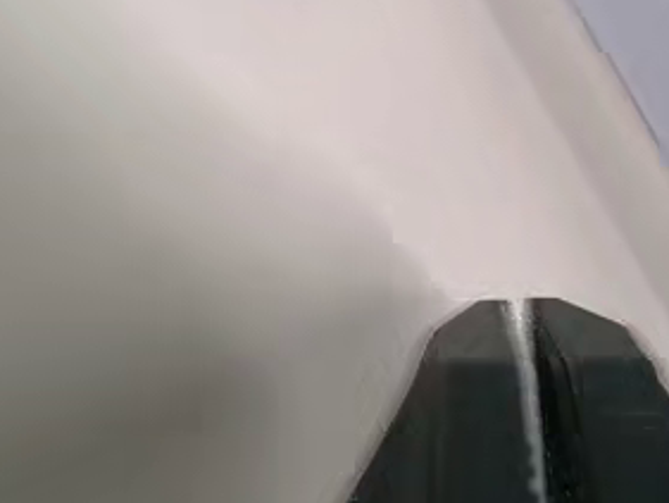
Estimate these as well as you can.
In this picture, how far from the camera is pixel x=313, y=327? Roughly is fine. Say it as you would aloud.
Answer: one hundred five millimetres
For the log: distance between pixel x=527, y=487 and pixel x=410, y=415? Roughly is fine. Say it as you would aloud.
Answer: twelve millimetres
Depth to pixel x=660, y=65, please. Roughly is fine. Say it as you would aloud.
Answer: one hundred forty-nine millimetres
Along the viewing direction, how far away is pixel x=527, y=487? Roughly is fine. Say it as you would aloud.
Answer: sixty-four millimetres
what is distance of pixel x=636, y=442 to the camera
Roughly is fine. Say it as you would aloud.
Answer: sixty-seven millimetres
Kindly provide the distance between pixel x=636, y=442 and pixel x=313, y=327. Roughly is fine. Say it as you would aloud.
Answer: forty-six millimetres
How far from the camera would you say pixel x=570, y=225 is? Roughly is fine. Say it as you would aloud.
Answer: one hundred thirty-four millimetres
